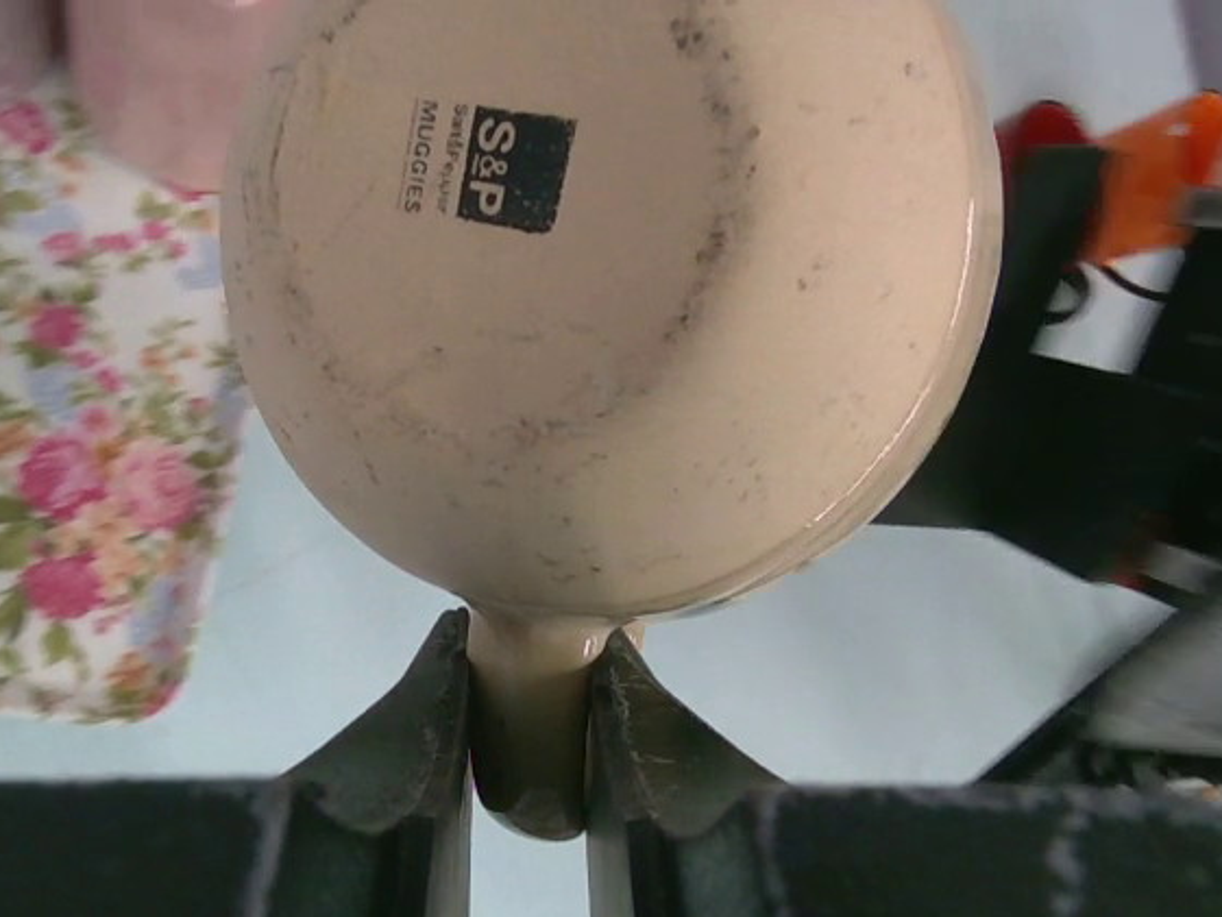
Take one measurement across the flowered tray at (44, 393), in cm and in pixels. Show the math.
Real size ≈ 22.8 cm
Edges: (45, 88), (45, 715)
Size in pixels = 715 − 88 = 627 px
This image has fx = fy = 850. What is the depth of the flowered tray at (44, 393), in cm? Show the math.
Distance = focal length × real size ÷ size in pixels = 850 × 22.8 ÷ 627 = 30.9 cm
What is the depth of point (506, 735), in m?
0.12
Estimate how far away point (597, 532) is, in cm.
9.2
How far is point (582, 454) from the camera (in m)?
0.09
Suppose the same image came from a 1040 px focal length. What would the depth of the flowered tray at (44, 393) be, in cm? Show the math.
Distance = focal length × real size ÷ size in pixels = 1040 × 22.8 ÷ 627 = 37.8 cm
